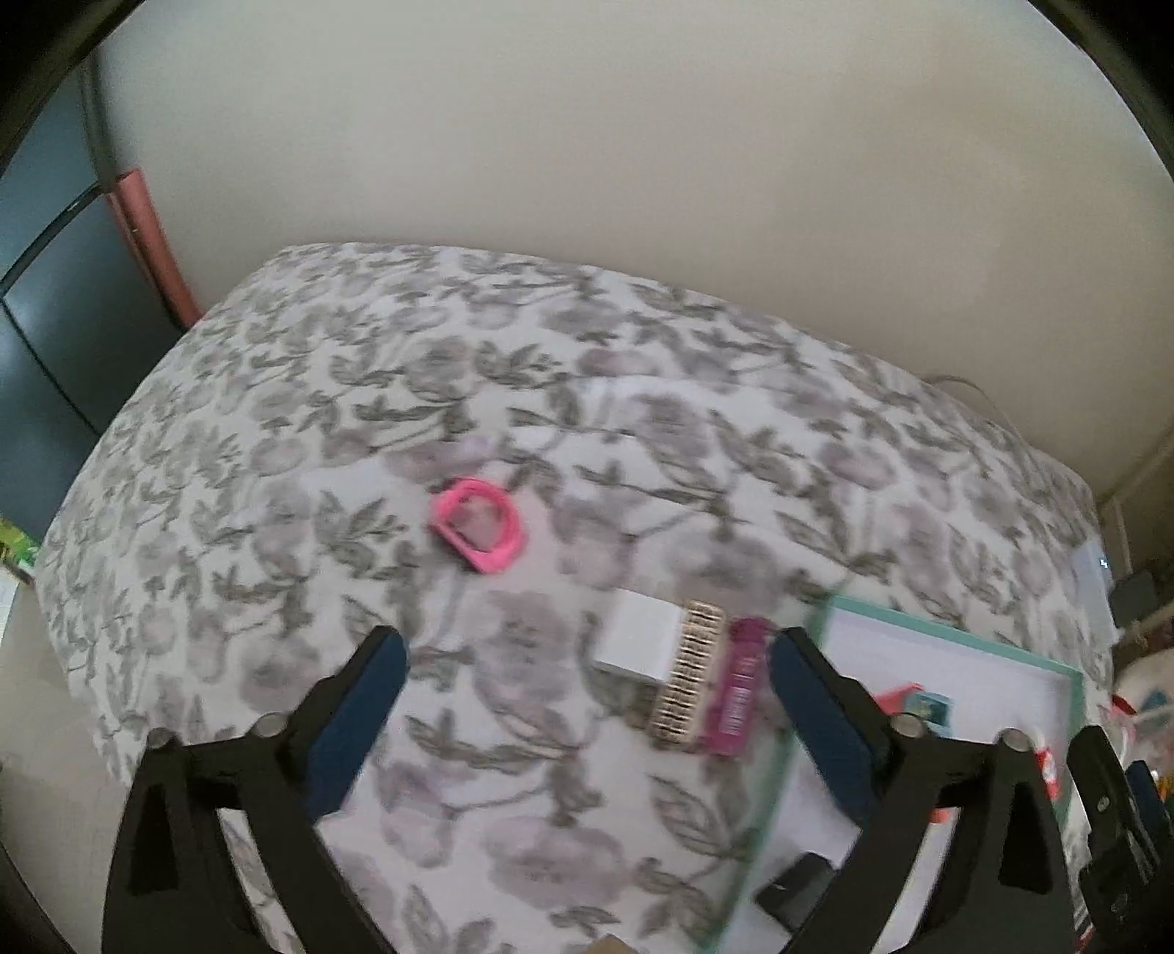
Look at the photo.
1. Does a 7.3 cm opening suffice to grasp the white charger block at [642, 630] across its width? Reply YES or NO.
YES
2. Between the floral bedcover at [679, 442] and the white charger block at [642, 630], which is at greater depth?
The floral bedcover
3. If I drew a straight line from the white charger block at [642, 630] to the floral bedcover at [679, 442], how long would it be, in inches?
Approximately 5.8 in
